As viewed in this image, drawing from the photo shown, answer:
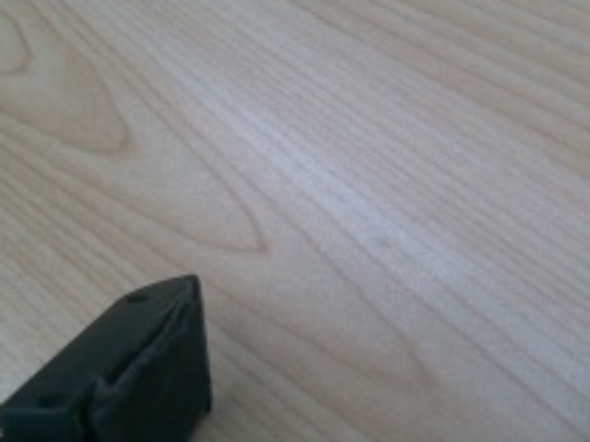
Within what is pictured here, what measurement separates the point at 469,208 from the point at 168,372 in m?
0.073

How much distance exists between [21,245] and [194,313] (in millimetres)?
63

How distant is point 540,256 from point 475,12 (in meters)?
0.069

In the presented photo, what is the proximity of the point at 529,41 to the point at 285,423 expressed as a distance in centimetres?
10.6

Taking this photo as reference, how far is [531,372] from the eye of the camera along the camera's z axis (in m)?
0.107

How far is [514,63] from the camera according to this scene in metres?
0.144

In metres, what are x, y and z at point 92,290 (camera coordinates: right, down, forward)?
(-0.039, 0.014, 0.129)

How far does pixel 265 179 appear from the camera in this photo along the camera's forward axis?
13.7 cm

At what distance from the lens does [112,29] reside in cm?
16.5

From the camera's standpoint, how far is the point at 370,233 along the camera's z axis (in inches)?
4.97

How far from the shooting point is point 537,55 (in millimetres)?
144

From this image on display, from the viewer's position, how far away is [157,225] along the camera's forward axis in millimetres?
135

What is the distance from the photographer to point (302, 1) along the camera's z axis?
6.40 inches

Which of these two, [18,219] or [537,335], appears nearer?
[537,335]

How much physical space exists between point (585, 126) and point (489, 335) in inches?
2.19

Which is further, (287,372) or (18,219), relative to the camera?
(18,219)

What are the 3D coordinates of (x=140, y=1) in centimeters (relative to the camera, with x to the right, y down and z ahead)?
(-3.8, -5.6, 16.9)

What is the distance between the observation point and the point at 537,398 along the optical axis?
0.104 metres

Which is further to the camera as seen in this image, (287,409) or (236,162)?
(236,162)

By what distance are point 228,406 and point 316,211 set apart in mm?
43

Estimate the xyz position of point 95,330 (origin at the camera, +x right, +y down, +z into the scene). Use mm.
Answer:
(-24, 13, 78)
